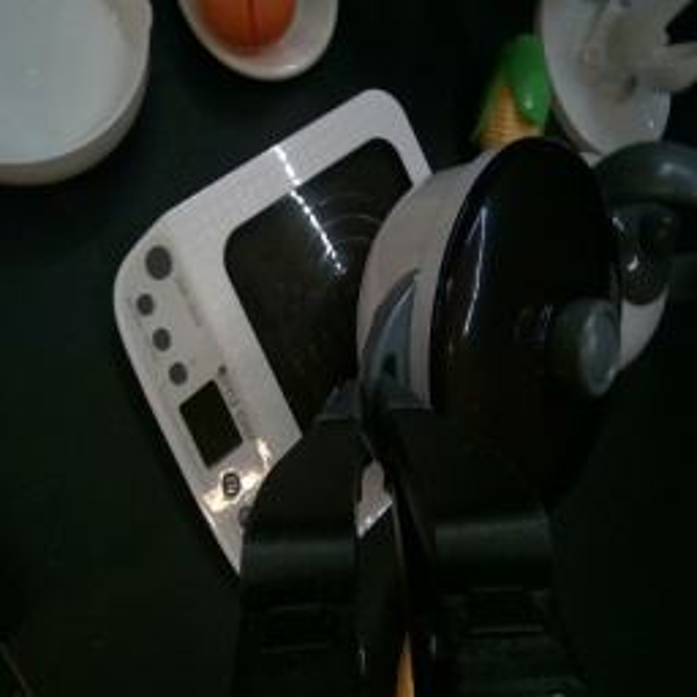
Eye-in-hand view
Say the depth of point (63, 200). The camera is 228 mm from point (63, 200).
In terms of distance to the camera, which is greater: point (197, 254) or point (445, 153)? Point (445, 153) is further away.
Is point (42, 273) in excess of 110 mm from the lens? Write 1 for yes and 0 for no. 1
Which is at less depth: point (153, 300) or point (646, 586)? Point (153, 300), it seems.
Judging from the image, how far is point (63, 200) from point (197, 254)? It comes to 82 mm.
